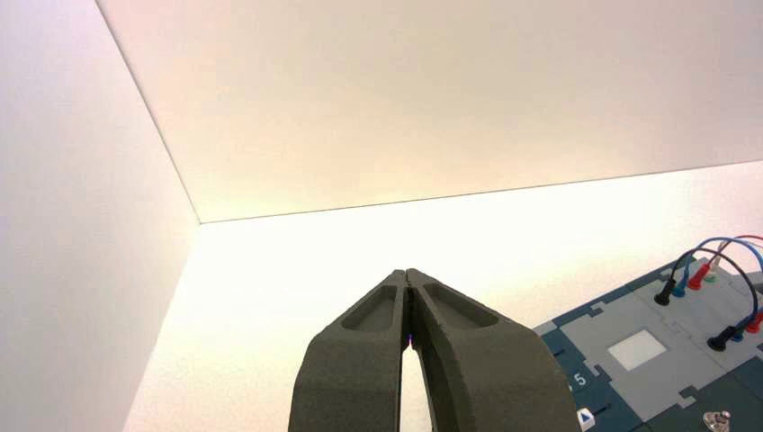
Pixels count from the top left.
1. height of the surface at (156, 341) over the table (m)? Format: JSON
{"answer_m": 0.000}
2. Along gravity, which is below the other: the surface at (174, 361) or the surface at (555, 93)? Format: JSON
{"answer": "surface at (174, 361)"}
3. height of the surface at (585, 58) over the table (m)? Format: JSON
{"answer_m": 0.217}
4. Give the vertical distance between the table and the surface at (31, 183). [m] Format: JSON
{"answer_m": 0.253}
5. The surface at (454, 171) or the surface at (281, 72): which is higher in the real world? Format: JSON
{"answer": "surface at (281, 72)"}
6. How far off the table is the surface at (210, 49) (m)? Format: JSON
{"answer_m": 0.284}
